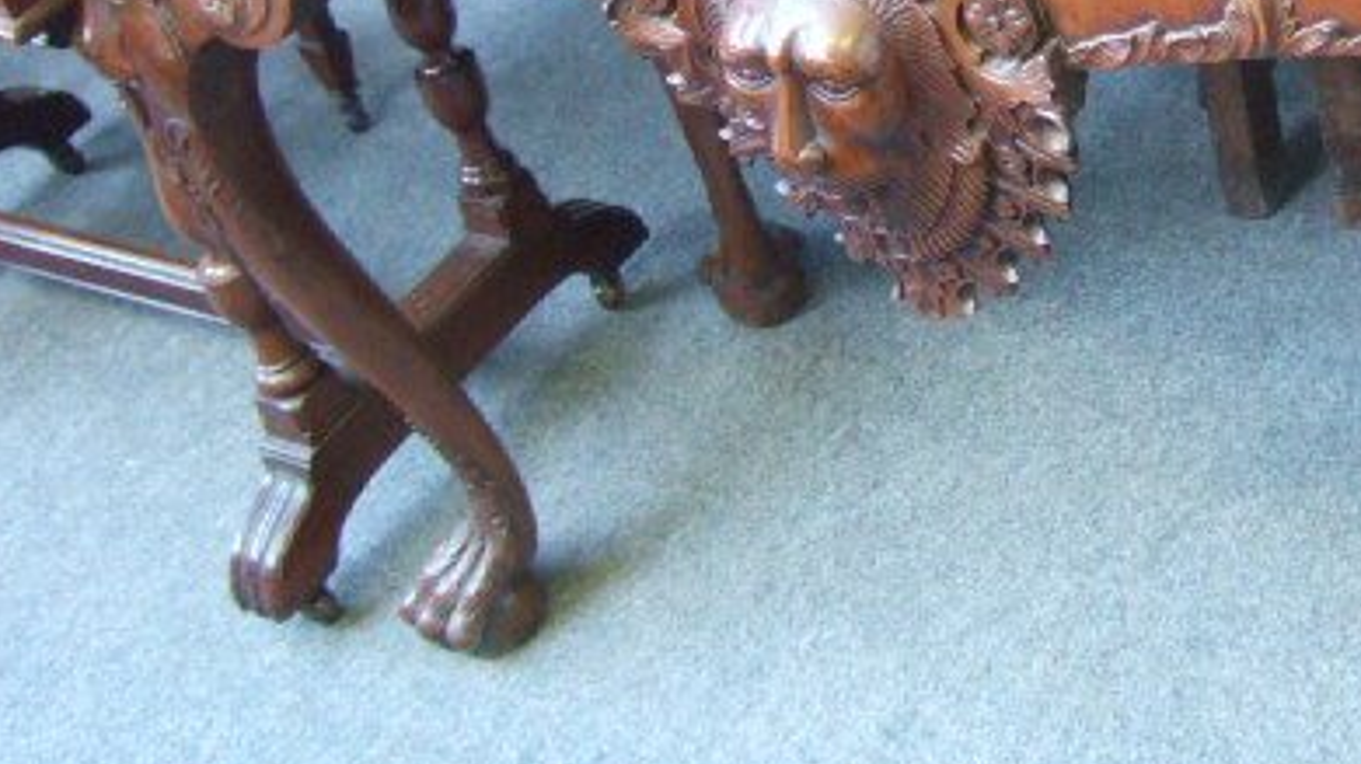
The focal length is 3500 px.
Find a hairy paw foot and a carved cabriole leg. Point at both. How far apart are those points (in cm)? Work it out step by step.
Hairy paw foot: at (476, 594), depth ≈ 299.4 cm
Carved cabriole leg: at (249, 207), depth ≈ 273.9 cm
Offset in the image plane ≈ 36.1 cm
Depth offset = 299.4 - 273.9 = 25.5 cm
Distance = √(offset in the image plane² + depth offset²) = √(36.1² + 25.5²) = 44.2 cm
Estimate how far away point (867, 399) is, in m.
3.22
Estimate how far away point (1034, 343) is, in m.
3.25
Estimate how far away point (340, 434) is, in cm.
309.8
